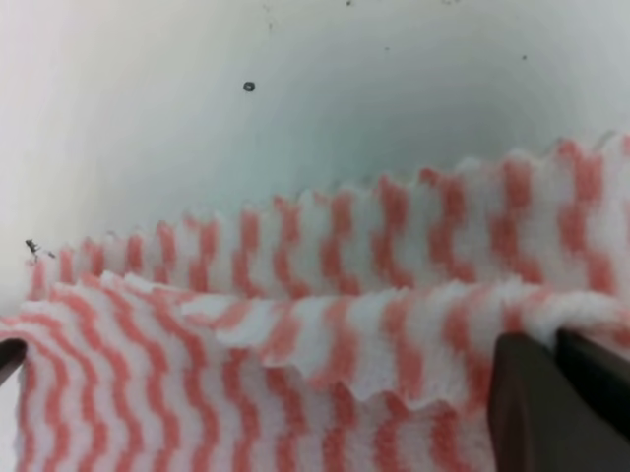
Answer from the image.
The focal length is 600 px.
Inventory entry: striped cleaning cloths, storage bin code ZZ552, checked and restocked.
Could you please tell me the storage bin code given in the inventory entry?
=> Bin code ZZ552
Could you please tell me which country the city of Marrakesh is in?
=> Marrakesh is in Morocco.
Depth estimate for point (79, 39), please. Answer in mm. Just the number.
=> 207
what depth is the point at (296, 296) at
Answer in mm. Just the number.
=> 160
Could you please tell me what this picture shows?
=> It shows a red-and-white striped cloth, partly folded over itself, lying on a pale surface with dark gripper parts at the edges of the view.
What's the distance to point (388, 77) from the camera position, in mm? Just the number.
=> 161
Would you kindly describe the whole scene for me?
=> A soft, striped cloth in white and pinkish red covers the lower part of the view, with a fold running across it. Behind it is a plain, pale surface with a few small dark marks. Dark parts of a gripper are visible at the lower right and the left edge.
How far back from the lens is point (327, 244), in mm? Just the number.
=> 157
